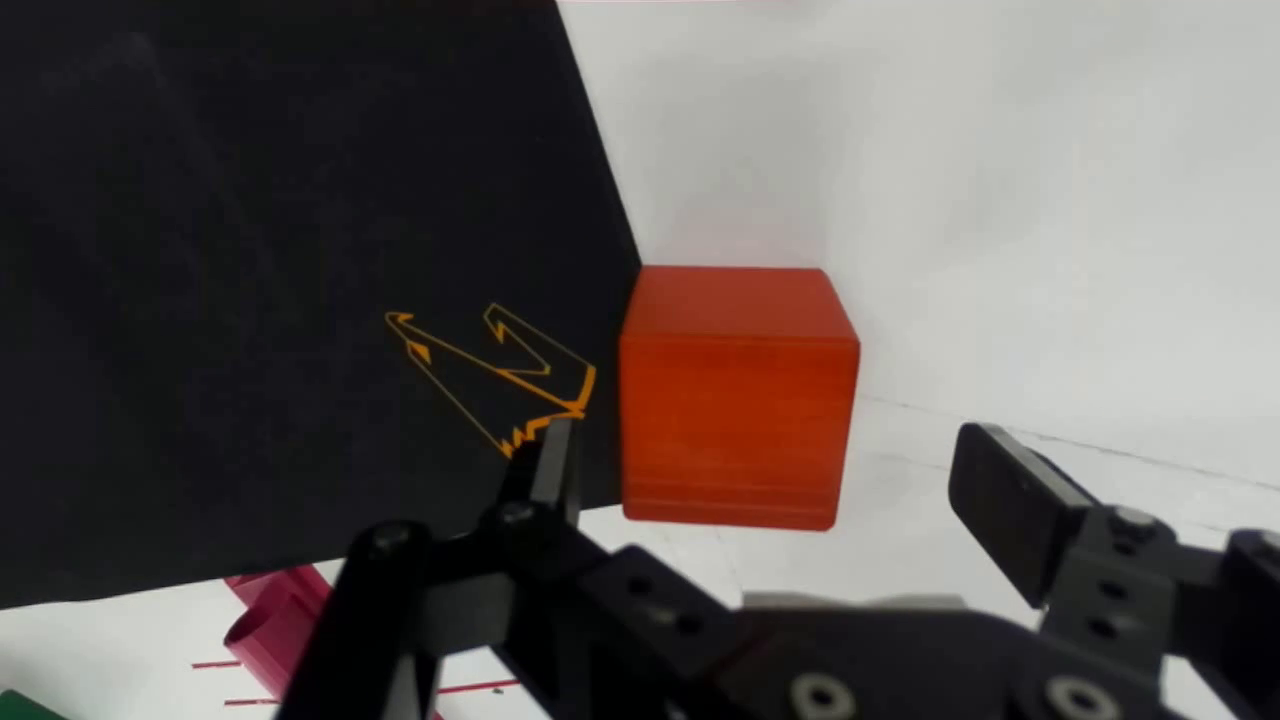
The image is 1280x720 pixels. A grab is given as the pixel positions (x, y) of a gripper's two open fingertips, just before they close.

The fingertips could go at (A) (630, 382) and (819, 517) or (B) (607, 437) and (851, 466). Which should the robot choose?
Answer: B

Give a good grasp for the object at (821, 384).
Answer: [[594, 373], [880, 385]]

